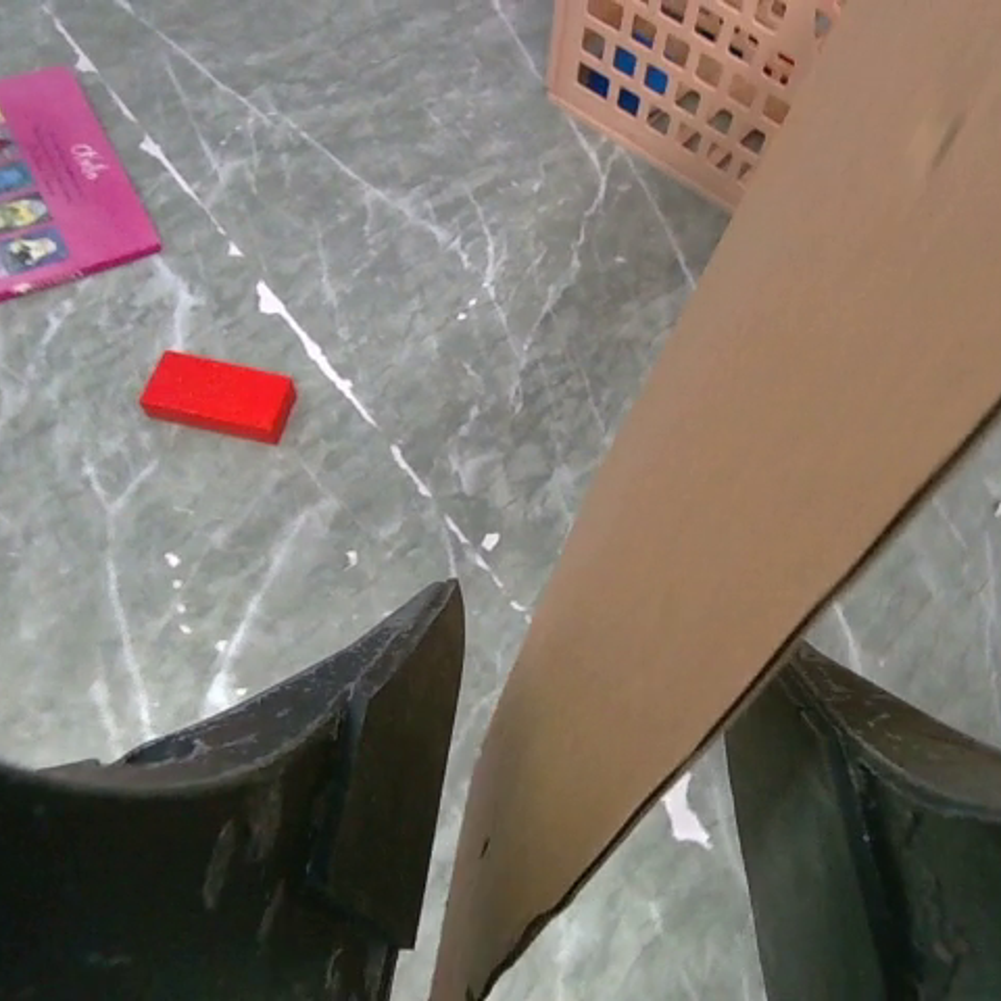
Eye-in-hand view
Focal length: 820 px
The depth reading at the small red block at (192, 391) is 14in.
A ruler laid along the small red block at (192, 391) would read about 2in.
